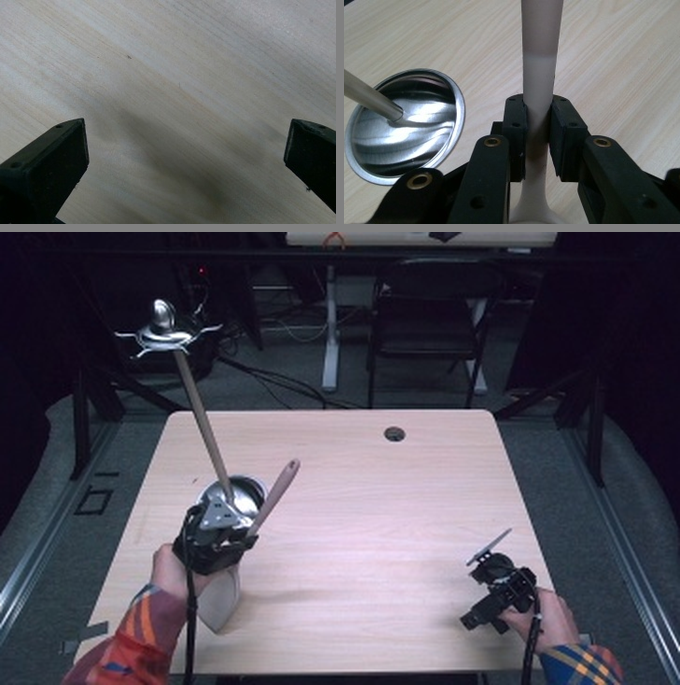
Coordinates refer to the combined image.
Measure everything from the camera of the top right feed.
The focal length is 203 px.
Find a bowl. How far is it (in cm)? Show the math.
Location: (417, 136)
Endpoints: (345, 148), (464, 101)
Apparent size = √((464 - 345)² + (148 - 101)²) = 128 px
Actual size ≈ 14.7 cm
Depth = focal length · actual size / apparent size = 203 · 14.7 / 128 = 23.3 cm
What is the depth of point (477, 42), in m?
0.286
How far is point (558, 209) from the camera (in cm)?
19.0
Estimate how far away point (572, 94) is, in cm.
23.8
